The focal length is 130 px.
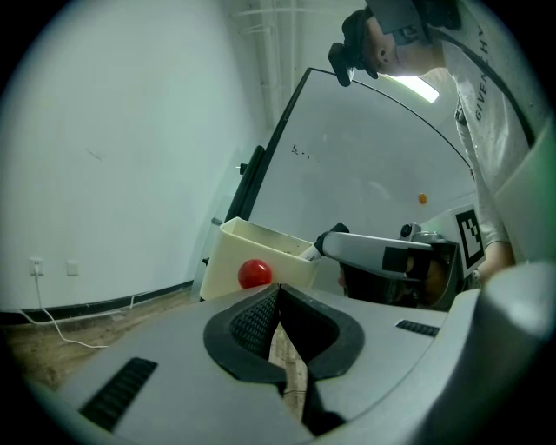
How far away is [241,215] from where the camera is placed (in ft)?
0.816

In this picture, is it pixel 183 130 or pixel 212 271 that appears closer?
pixel 212 271

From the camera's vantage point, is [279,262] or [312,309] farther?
[279,262]

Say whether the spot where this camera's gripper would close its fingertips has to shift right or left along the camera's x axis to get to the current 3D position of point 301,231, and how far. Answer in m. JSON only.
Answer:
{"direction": "right", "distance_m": 0.037}

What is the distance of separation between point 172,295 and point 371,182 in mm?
2191

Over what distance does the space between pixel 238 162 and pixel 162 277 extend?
206.0 cm

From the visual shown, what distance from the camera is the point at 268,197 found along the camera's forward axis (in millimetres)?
258

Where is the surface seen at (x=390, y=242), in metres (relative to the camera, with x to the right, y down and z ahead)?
(0.090, 0.016, 0.085)

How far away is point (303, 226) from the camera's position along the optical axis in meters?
0.247

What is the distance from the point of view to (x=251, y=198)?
0.256 m

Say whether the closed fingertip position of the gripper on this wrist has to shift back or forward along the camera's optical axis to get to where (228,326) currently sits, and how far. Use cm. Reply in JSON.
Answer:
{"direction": "back", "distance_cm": 5.8}

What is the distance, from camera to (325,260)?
0.752ft

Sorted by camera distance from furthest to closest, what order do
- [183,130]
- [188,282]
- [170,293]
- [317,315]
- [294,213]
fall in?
[188,282] → [170,293] → [183,130] → [294,213] → [317,315]

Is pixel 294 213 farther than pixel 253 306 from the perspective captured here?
Yes

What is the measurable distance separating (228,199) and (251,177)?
195.9 cm

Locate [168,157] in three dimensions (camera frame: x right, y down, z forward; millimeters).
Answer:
(-1060, -621, 976)

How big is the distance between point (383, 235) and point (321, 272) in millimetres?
167

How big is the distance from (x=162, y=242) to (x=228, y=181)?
132.4cm

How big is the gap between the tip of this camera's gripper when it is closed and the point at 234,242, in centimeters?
6.8

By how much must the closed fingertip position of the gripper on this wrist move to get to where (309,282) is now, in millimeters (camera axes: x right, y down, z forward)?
(27, 13, 22)

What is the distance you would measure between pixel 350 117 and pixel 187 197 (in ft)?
5.481

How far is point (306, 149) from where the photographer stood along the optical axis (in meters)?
0.278

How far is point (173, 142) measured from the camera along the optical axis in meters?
0.958

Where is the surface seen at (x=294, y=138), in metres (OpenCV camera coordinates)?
(0.042, -0.202, 0.285)

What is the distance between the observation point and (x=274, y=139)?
28.3 centimetres

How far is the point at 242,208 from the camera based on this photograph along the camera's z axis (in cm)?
25.0

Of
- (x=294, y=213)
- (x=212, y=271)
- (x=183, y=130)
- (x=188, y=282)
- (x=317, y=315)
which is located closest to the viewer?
(x=317, y=315)
